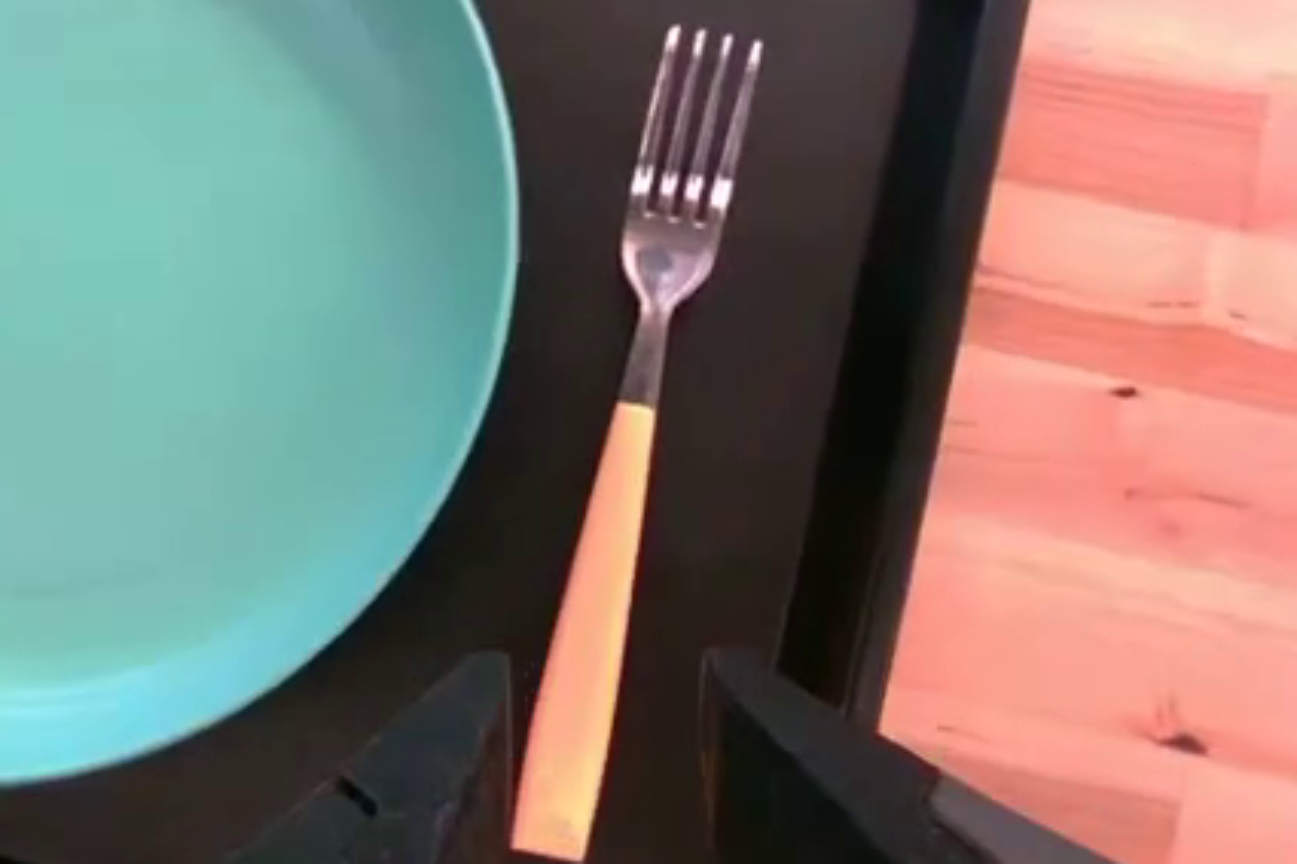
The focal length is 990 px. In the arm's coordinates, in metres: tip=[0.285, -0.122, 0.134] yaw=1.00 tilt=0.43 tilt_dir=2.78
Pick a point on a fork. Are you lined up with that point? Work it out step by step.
Fork: pixel (630, 471)
Where the gripper would land: (612, 631)
Offset right in the picture: about 0.005 m
Offset up in the picture: about 0.039 m
Picture right, in the arm's axes = (cos(yaw), sin(yaw)) = (cos(1.00), sin(1.00)) = (0.540, 0.841)
Picture up, in the arm's axes = (-sin(yaw), cos(yaw)) = (-0.841, 0.540)
Move = offset right * picture right + offset up * picture up = 0.005 * (0.540, 0.841) + 0.039 * (-0.841, 0.540) = (-0.030, 0.025) m
New position = tip + move = (0.285, -0.122) + (-0.030, 0.025) = (0.255, -0.097) m
Length of the move = sqrt((-0.030)^2 + 0.025^2) = 0.039 m
Lined up (within 0.02 m)? 0.039 >= 0.02, so no
